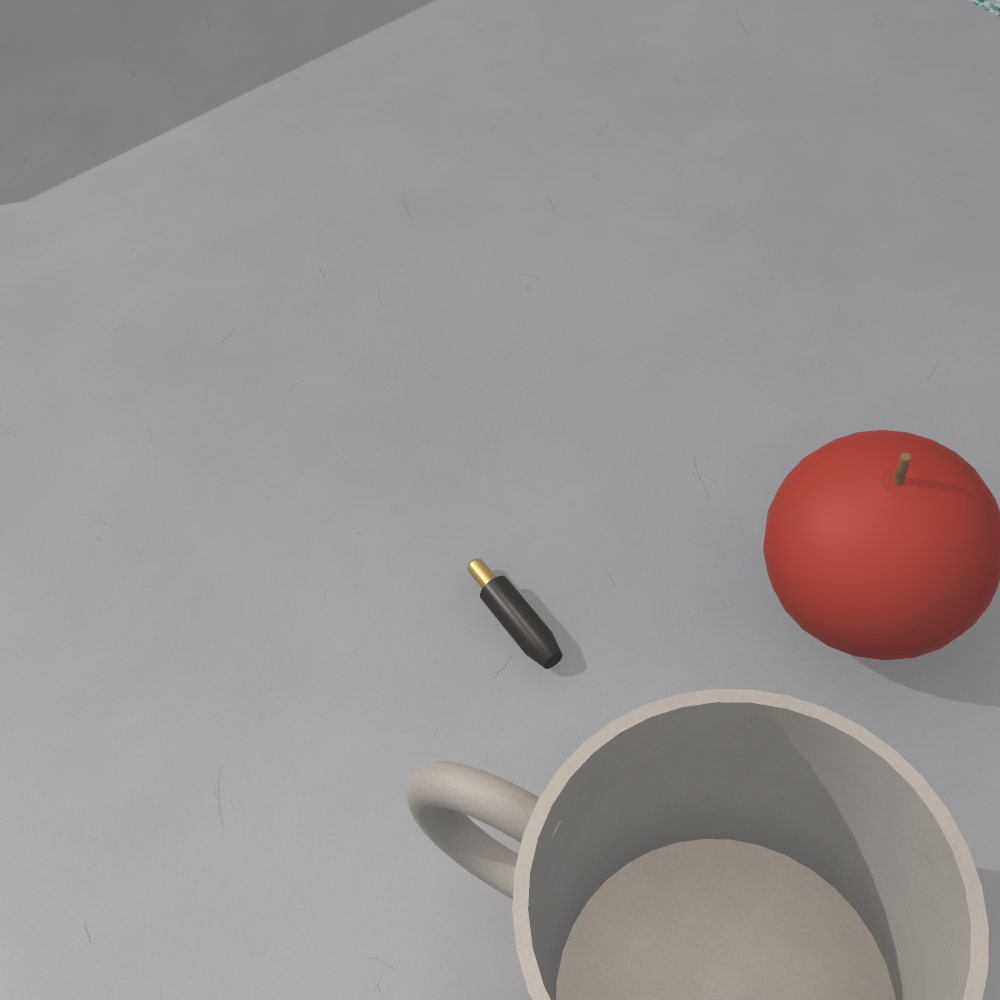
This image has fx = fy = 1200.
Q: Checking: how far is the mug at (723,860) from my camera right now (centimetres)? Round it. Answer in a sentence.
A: From the viewpoint of this photo, the mug at (723,860) is 30 cm away.
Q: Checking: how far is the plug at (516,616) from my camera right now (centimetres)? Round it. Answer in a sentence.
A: From the viewpoint of this photo, the plug at (516,616) is 34 cm away.
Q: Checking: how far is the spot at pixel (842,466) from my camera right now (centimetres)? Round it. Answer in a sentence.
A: From the viewpoint of this photo, the spot at pixel (842,466) is 31 cm away.
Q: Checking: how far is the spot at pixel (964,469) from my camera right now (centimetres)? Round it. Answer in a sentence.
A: From the viewpoint of this photo, the spot at pixel (964,469) is 31 cm away.
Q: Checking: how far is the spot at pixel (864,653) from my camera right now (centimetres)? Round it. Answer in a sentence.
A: From the viewpoint of this photo, the spot at pixel (864,653) is 31 cm away.
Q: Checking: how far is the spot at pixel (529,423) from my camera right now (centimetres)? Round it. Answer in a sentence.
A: From the viewpoint of this photo, the spot at pixel (529,423) is 40 cm away.
